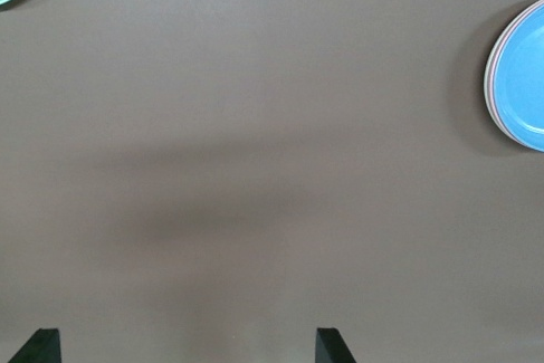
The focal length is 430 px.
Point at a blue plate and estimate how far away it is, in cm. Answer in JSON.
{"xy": [532, 75], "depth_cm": 55.9}
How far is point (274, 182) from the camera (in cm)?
60.4
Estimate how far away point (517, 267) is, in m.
0.65
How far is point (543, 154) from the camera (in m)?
0.60
